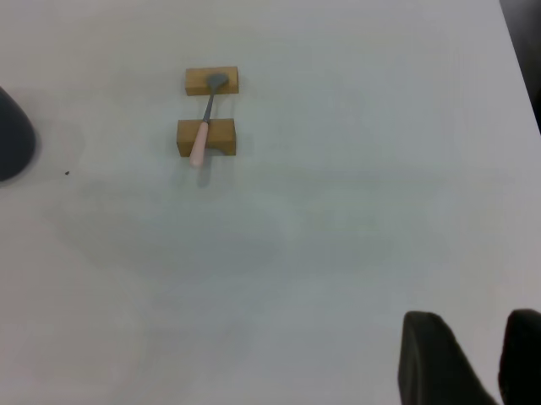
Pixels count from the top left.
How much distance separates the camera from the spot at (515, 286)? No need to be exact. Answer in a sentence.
The camera sees the spot at (515, 286) at a depth of 49 centimetres.

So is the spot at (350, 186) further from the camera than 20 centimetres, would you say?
Yes.

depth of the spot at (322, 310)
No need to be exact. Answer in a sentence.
The spot at (322, 310) is at a depth of 48 centimetres.

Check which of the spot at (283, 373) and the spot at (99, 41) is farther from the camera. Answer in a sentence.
Looking at the spot at (283, 373) and the spot at (99, 41), the one further back is the spot at (99, 41).

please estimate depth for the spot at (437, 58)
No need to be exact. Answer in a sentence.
The camera sees the spot at (437, 58) at a depth of 63 centimetres.

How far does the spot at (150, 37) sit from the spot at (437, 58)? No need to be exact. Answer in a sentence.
The estimated distance from the spot at (150, 37) to the spot at (437, 58) is 36 centimetres.

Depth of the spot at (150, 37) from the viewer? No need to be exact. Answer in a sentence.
The spot at (150, 37) sits 65 centimetres from the camera.

